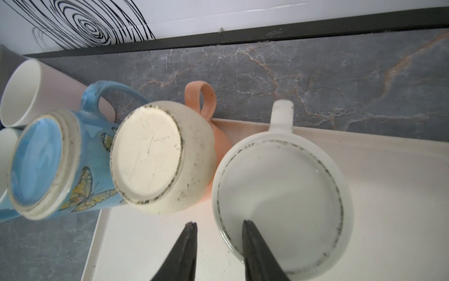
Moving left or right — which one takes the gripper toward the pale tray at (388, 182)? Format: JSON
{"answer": "right"}
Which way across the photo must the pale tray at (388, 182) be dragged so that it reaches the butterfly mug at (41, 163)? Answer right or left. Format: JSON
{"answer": "left"}
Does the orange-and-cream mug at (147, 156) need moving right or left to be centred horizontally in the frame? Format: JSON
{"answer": "right"}
